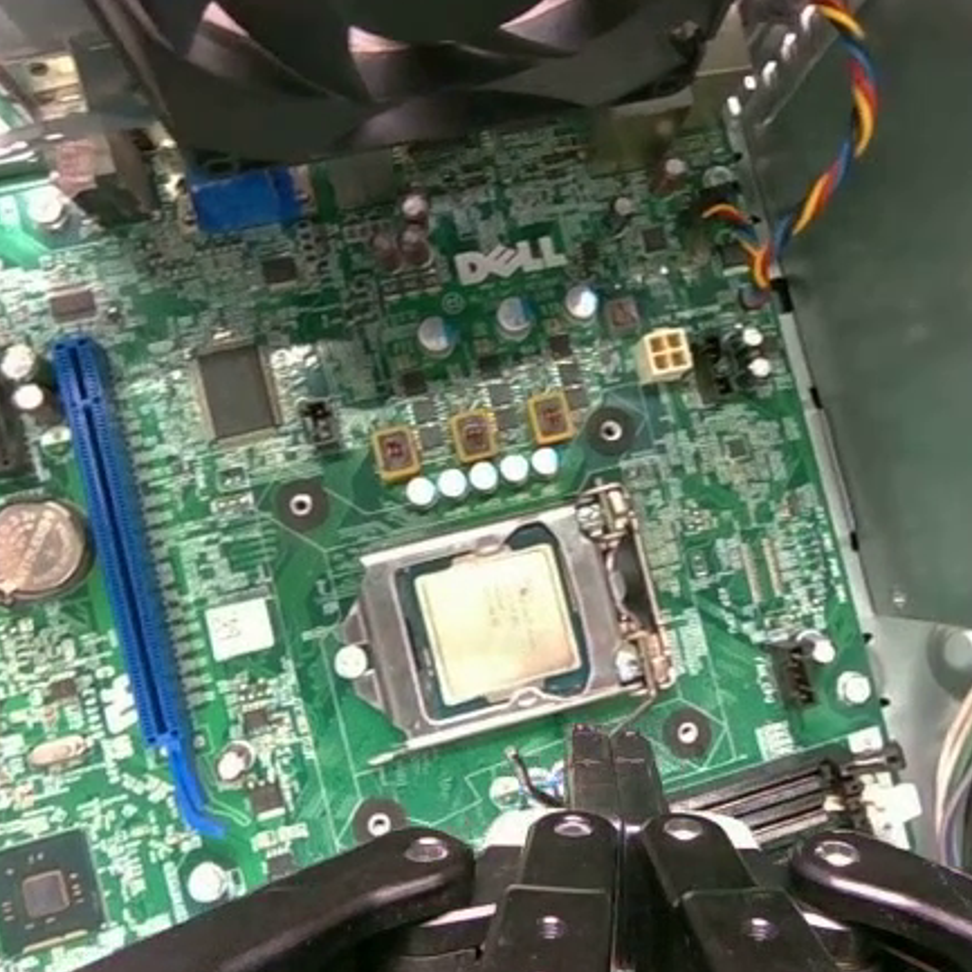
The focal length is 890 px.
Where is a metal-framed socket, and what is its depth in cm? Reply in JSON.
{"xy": [382, 674], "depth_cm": 20.3}
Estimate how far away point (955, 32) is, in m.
0.151
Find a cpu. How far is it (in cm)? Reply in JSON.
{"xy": [494, 613], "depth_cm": 20.4}
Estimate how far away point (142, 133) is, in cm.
19.6
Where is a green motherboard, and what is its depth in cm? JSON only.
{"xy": [304, 515], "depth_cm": 20.6}
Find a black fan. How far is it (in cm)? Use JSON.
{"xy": [391, 23], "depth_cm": 12.8}
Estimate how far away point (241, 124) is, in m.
0.146
